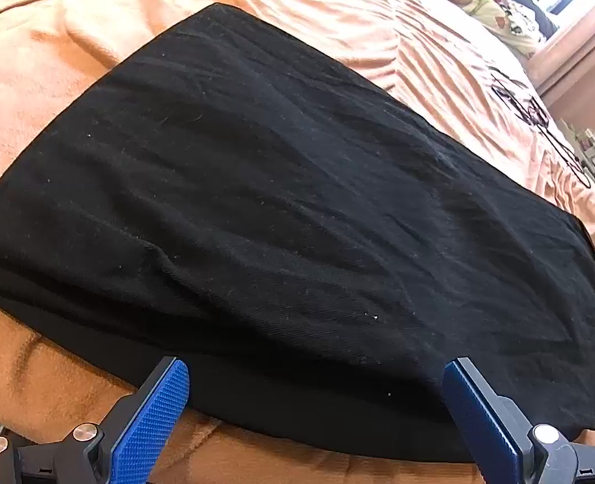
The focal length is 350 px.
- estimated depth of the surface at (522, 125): 53.9 centimeters
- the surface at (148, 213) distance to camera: 14.7 centimeters
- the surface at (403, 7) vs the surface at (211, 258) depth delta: 47.4 centimeters
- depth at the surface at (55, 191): 13.3 centimeters
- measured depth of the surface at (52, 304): 11.8 centimeters
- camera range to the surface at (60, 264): 12.2 centimeters
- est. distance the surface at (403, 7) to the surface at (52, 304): 81.2 centimeters
